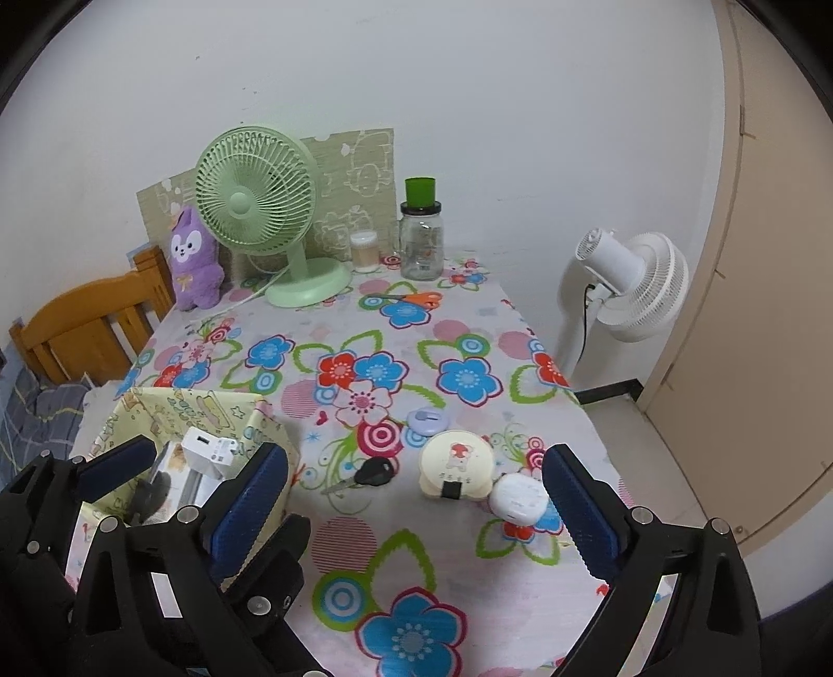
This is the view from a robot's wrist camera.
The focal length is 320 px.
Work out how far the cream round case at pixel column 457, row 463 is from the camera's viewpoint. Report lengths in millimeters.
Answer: 298 mm.
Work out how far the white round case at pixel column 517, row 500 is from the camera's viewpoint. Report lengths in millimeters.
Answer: 252 mm.
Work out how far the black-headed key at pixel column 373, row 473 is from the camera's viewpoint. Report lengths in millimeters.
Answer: 296 mm.
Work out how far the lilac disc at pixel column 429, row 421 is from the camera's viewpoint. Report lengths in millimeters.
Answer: 337 mm.
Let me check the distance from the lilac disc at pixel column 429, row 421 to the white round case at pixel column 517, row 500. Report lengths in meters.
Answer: 0.127 m.
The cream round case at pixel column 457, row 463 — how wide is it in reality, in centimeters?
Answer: 7.4 cm.
